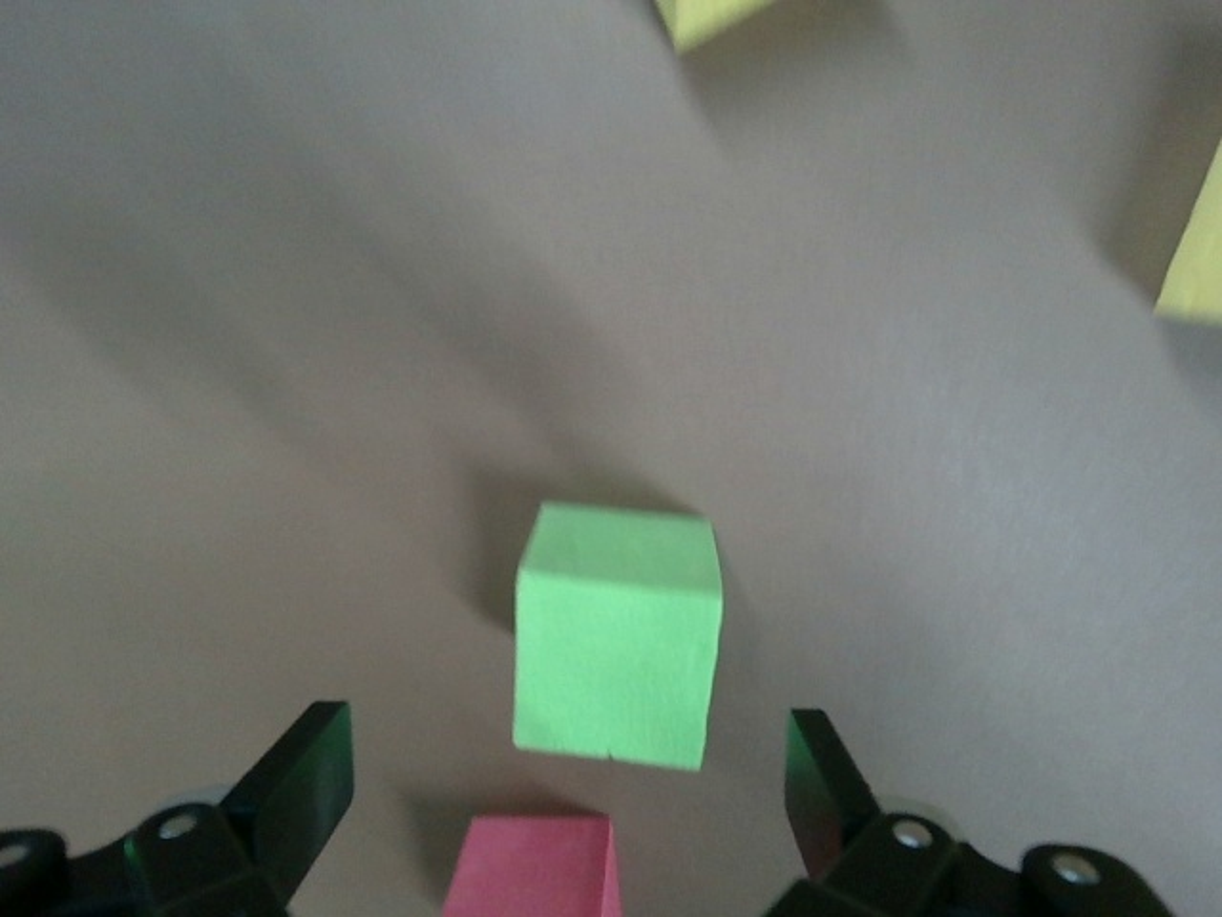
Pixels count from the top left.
The green block at <617, 583> is the target; the vertical direction the red block at <524, 868> needs to travel in the image is up.
In the image, the yellow block at <1190, 297> is, relative to the green block at <617, 583>, on the right.
To reach the red block at <524, 868>, the yellow block at <1190, 297> would have to move horizontally in the image, toward the left.
the on-screen vertical direction for getting the red block at <524, 868> to the yellow block at <1190, 297> is up
